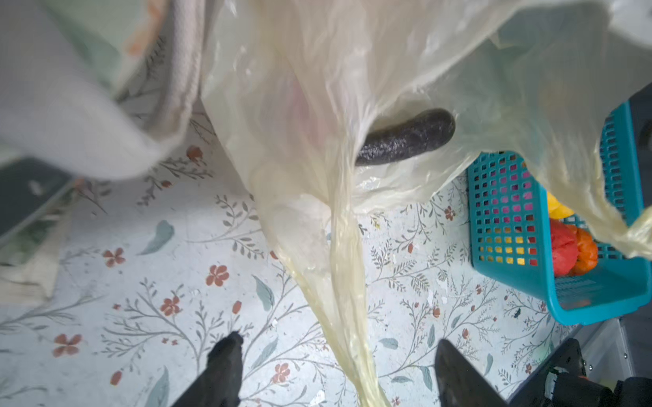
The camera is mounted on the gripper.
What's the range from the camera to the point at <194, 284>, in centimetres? It's about 21 centimetres away.
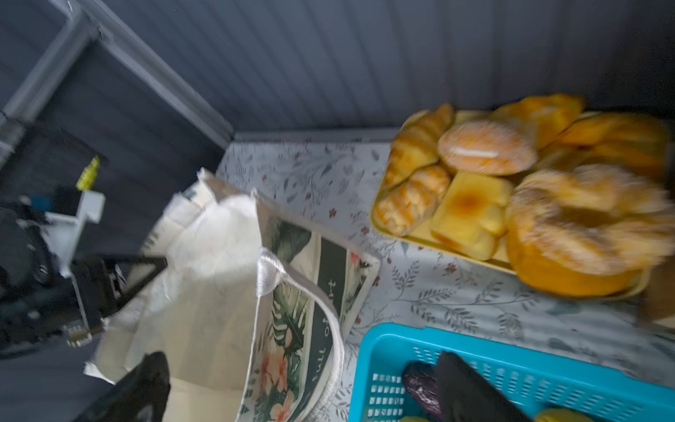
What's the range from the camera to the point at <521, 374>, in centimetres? It's about 27 centimetres away.
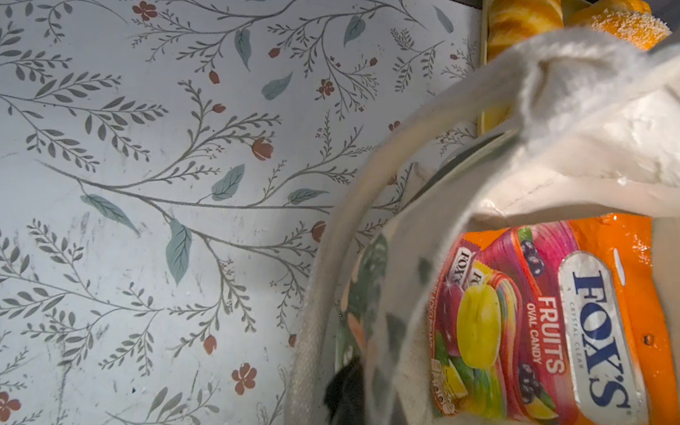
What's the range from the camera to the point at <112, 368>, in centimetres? It's about 25 centimetres away.
